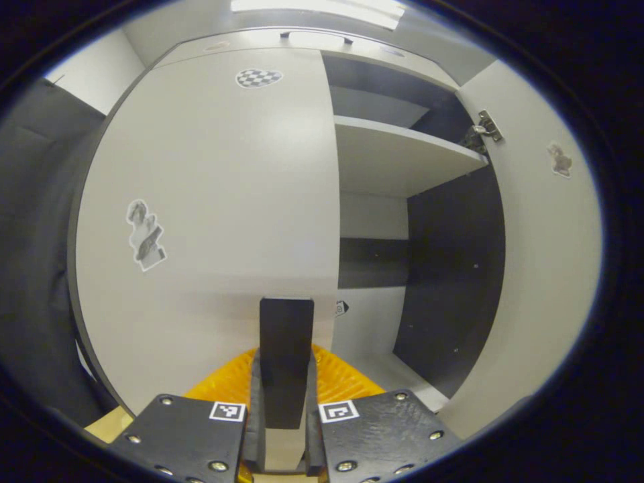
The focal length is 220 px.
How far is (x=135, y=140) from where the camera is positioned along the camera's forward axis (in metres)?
0.128

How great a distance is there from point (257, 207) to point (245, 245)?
0.033 metres

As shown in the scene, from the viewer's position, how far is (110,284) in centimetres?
11.7

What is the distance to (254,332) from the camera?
0.144m

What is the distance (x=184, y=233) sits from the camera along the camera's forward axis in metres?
0.137

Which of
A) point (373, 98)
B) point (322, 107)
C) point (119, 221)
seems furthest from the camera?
point (373, 98)

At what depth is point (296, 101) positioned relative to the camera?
0.541ft

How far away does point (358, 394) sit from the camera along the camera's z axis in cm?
7.5

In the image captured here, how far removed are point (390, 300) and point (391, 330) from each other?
2.75 inches

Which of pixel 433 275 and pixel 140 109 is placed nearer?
pixel 140 109

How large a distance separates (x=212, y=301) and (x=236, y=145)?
0.143 meters

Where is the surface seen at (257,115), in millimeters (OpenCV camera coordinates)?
(-51, -129, 156)

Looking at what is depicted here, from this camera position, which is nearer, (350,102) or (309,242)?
(309,242)

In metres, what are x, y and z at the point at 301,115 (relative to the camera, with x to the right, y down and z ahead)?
(-0.013, -0.130, 0.164)

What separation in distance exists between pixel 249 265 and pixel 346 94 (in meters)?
0.355

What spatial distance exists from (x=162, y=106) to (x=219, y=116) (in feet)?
0.262

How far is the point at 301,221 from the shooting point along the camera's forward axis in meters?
0.157

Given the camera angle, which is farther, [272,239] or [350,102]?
[350,102]

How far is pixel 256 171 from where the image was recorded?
0.152 metres

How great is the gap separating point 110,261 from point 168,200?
3.44 inches

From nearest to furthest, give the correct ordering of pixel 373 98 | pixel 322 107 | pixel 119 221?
1. pixel 119 221
2. pixel 322 107
3. pixel 373 98

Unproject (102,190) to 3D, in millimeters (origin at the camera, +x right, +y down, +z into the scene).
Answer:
(-206, -60, 118)

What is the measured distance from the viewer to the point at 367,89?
0.271m
